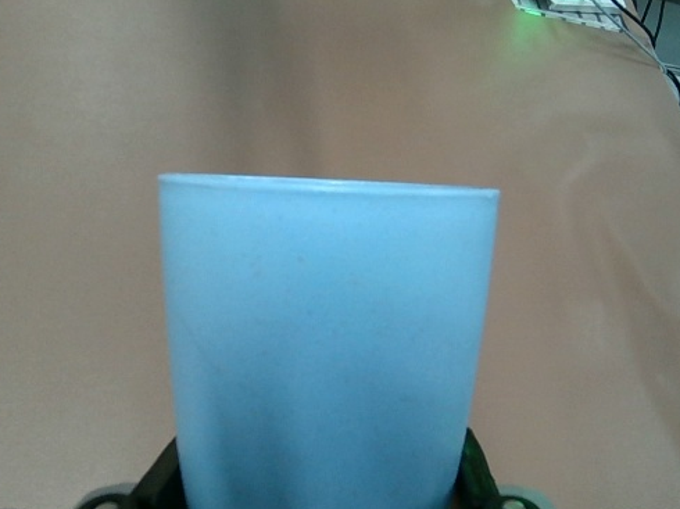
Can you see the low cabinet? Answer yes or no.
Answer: No.
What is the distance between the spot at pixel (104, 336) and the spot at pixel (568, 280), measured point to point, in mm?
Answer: 482 millimeters.
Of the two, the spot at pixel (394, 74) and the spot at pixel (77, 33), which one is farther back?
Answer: The spot at pixel (394, 74).
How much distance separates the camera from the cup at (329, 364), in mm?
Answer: 97 millimeters.
